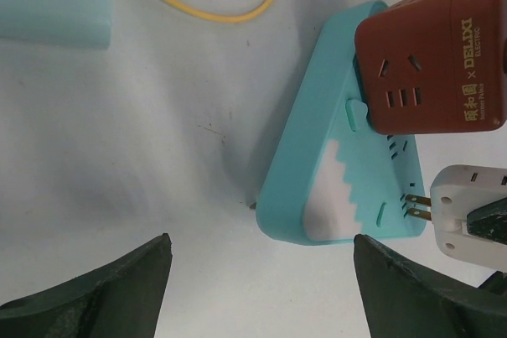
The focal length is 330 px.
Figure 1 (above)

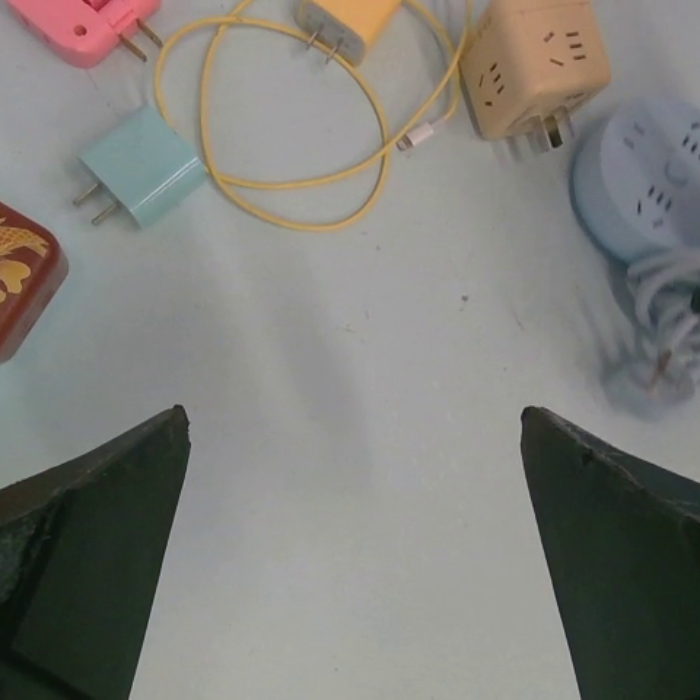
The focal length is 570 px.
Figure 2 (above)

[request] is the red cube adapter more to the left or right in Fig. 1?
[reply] right
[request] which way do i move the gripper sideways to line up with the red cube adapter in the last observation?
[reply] left
